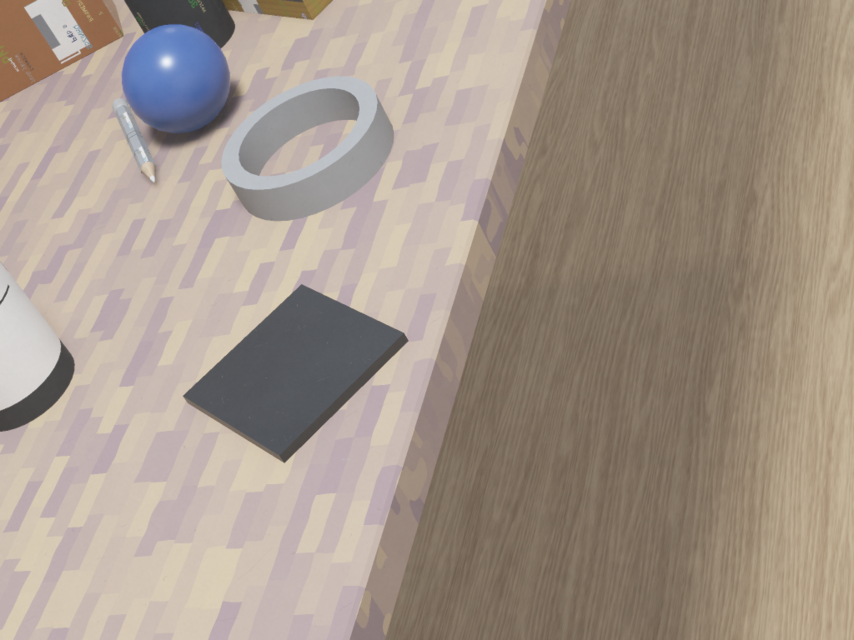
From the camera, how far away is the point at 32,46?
1.150m

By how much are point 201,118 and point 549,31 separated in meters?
0.218

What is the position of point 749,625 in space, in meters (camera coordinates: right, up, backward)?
(0.333, -0.316, -1.692)

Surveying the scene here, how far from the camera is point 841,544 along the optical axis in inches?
67.67

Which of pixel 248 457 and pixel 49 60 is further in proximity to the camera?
pixel 49 60

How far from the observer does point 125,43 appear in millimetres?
1155

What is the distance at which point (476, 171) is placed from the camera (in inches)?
34.53

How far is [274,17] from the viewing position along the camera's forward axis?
43.06 inches

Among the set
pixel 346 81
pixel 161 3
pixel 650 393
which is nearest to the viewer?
pixel 346 81

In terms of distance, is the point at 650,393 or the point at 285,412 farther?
the point at 650,393

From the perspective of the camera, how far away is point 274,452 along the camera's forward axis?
770 millimetres

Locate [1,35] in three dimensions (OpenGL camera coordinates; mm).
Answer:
(-296, 198, -1139)

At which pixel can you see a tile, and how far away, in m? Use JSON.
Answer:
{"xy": [294, 371], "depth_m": 0.807}

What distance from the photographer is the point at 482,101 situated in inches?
36.34

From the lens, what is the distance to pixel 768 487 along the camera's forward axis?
1.811m

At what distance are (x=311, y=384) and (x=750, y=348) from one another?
1260 millimetres

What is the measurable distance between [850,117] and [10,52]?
4.487 ft

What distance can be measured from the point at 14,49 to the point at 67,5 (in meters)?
0.049
